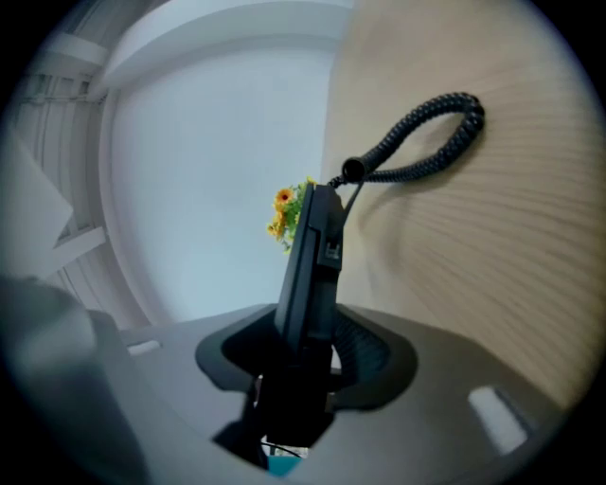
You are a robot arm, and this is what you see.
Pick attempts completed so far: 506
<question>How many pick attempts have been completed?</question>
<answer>506 pick attempts</answer>
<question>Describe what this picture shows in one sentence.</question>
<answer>A wide-angle view past a grey and black gripper shows a black device with a coiled cord by a light wood-grained surface, with yellow-orange flowers and a pale panel behind it.</answer>
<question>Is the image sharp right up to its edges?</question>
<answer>No, it looks soft overall and fades to black at the corners.</answer>
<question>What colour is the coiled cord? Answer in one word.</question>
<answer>Black</answer>
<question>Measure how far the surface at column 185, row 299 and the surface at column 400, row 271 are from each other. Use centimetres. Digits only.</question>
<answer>155.5</answer>
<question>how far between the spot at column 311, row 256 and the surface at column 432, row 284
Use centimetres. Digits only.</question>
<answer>9.8</answer>
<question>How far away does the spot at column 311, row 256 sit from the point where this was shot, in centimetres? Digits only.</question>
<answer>10.6</answer>
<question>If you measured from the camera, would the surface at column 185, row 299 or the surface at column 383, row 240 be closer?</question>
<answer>surface at column 383, row 240</answer>
